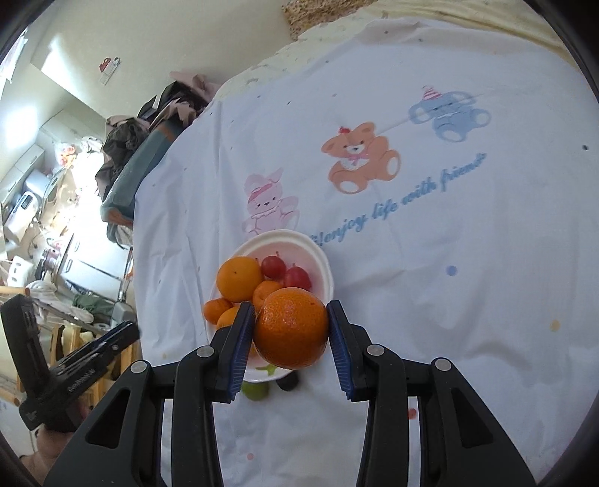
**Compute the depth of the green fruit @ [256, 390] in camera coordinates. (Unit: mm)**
227 mm

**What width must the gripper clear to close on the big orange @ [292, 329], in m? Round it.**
0.04 m

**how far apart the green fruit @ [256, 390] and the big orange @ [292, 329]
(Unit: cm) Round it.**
18 cm

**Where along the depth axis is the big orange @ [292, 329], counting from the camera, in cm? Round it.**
10 cm

